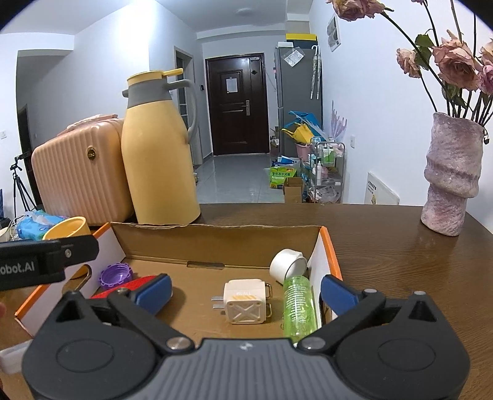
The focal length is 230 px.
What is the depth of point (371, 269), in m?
0.30
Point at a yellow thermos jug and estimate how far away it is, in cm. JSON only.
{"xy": [156, 154], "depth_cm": 37.4}
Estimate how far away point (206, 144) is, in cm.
430.9
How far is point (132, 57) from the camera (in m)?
1.96
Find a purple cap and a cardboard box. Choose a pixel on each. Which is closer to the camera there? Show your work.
Purple cap: at (119, 274), depth ≈ 28.7 cm
Cardboard box: at (293, 185), depth ≈ 206.5 cm
Depths: 28.7 < 206.5
Closer to the camera: purple cap
